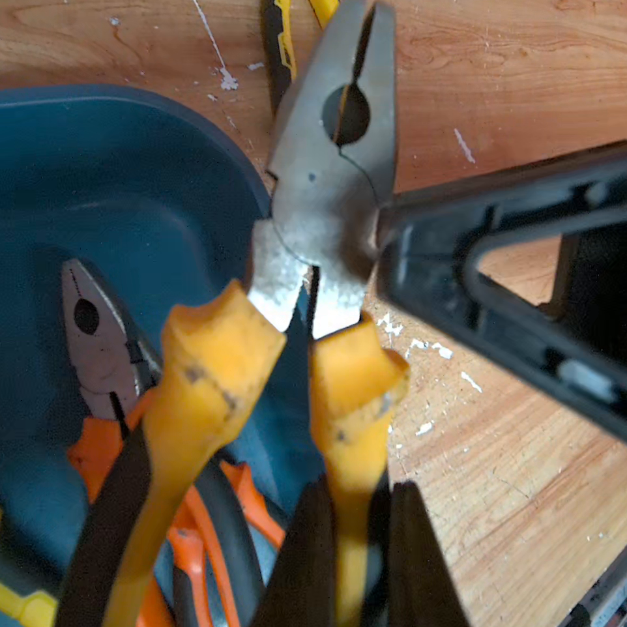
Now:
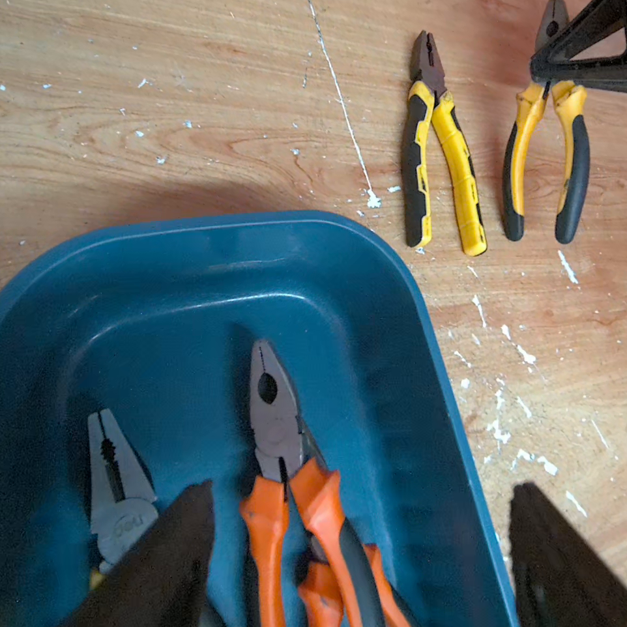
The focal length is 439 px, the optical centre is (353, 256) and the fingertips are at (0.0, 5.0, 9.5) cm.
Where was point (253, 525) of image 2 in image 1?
[85, 470]
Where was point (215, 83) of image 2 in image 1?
out of view
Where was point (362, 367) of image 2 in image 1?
[220, 279]
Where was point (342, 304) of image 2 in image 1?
[190, 209]
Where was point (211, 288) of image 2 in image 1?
[3, 202]
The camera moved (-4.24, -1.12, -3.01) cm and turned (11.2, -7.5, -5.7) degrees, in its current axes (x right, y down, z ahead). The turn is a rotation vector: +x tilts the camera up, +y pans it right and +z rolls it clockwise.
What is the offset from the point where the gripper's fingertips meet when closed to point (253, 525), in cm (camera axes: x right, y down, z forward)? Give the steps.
In image 1: (85, 470)
Lens distortion: small
Without the rotation = (85, 470) rotated by (-11.2, 7.5, 5.7) degrees = (109, 539)
Shift in x = 109 - 253 = -144 px
Pixels from centre = 109 - 353 = -244 px
Depth = (focal length · move right - pixels from centre · move ahead) / shift = (439 · (-4.24) - (-244) · (-3.01)) / (-144) = (-1861.36 - 734.44) / (-144) = -2595.8 / (-144) = 18.0 cm
Right of the camera ≈ -4.1 cm
Down from the camera ≈ 10.4 cm
Offset = (right, down, depth) - fingertips = (-4.1, 10.4, 18.0) - (0.0, 5.0, 9.5) = (-4.1, 5.4, 8.5) cm
Between the fingers? no
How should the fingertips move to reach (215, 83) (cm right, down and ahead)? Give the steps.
In image 1: out of view, so can't triangulate
Estimated depth ≈ 27.0 cm
Right of the camera ≈ -8.5 cm
Down from the camera ≈ -10.0 cm
Offset = (right, down, depth) - fingertips = (-8.5, -10.0, 27.0) - (0.0, 5.0, 9.5) = (-8.5, -15.0, 17.5) cm
Between the fingers? no
